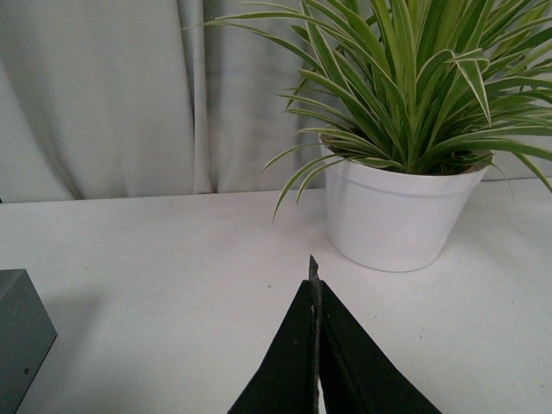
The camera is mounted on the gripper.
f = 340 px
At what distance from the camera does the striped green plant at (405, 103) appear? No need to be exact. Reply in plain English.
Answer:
The estimated depth of the striped green plant at (405, 103) from the camera is 31 cm.
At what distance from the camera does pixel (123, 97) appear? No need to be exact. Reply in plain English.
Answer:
The estimated depth of pixel (123, 97) from the camera is 44 cm.
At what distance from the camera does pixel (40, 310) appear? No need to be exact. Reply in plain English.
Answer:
The estimated depth of pixel (40, 310) from the camera is 29 cm.
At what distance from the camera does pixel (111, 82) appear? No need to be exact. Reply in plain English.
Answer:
The estimated depth of pixel (111, 82) from the camera is 43 cm.
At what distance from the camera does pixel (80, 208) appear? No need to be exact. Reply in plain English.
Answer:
The estimated depth of pixel (80, 208) from the camera is 52 cm.
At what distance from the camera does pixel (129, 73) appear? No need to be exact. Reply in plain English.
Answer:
The estimated depth of pixel (129, 73) from the camera is 42 cm.
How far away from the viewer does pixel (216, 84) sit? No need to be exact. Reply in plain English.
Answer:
The depth of pixel (216, 84) is 45 cm.
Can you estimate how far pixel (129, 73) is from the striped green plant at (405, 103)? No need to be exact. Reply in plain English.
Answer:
A string stretched from the striped green plant at (405, 103) to pixel (129, 73) would measure 33 cm.
